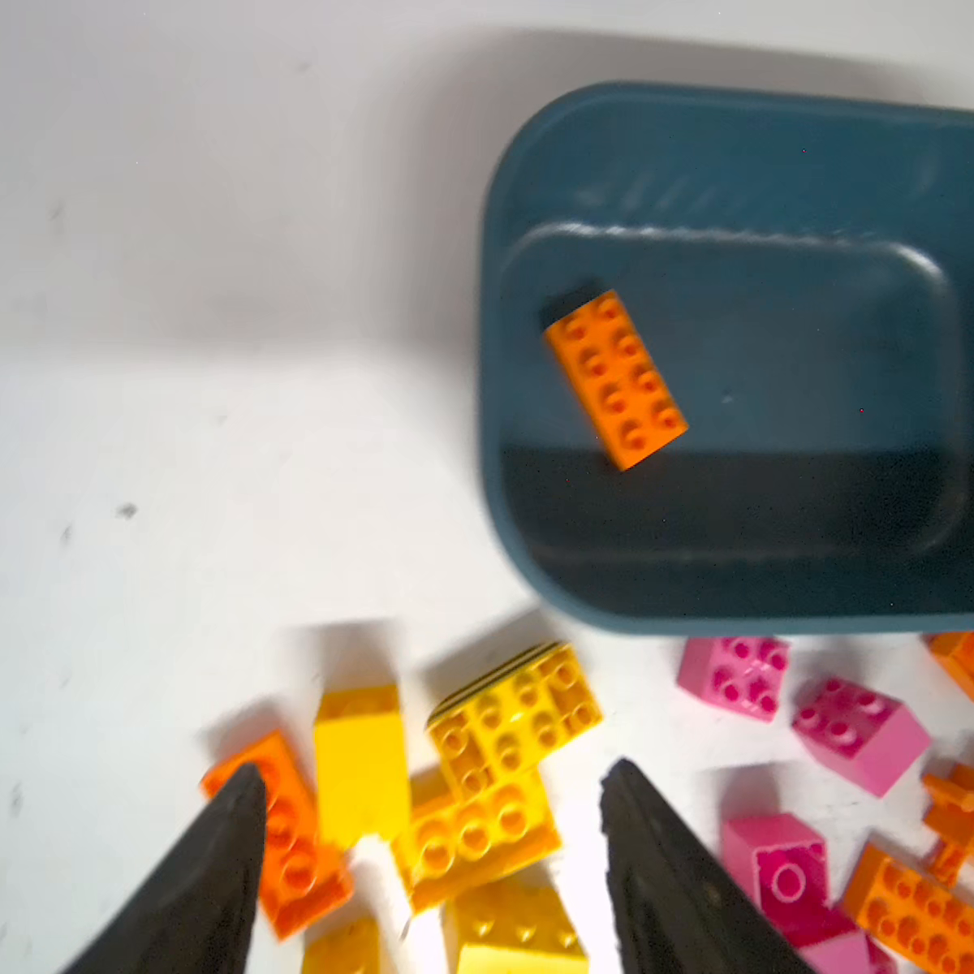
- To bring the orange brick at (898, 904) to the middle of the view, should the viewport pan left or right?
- right
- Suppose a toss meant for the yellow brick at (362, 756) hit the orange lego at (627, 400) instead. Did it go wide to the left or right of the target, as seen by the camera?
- right
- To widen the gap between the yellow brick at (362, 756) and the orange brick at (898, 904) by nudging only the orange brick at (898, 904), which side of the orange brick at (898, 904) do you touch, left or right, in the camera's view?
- left
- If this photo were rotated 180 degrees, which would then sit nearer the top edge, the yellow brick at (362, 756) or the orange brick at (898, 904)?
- the orange brick
